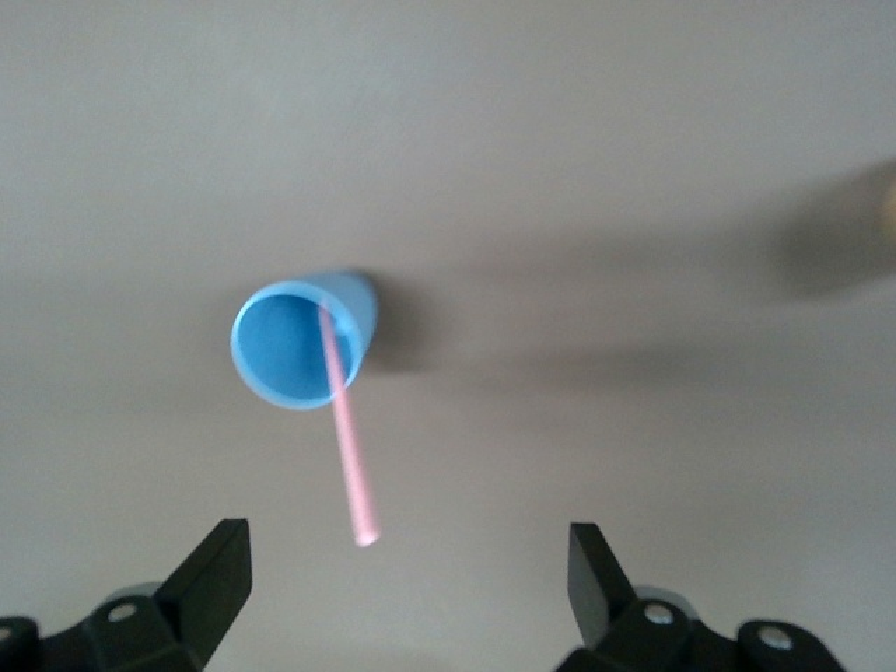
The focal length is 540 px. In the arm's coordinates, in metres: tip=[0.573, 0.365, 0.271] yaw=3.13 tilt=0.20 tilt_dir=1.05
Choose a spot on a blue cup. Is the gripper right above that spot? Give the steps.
Blue cup: pixel (275, 336)
Where the gripper would land: (467, 317)
Offset right in the image ~ -0.131 m
Offset up in the image ~ -0.001 m
Image right, in the arm's axes = (cos(yaw), sin(yaw)) = (cos(3.13), sin(3.13)) = (-1.000, 0.012)
Image up, in the arm's axes = (-sin(yaw), cos(yaw)) = (-0.012, -1.000)
Move = offset right * image right + offset up * image up = -0.131 * (-1.000, 0.012) + (-0.001) * (-0.012, -1.000) = (0.131, -0.001) m
New position = tip + move = (0.573, 0.365) + (0.131, -0.001) = (0.704, 0.364) m
Distance to move = sqrt(0.131**2 + (-0.001)**2) = 0.131 m
Lined up (within 0.02 m)? 0.131 >= 0.02, so no
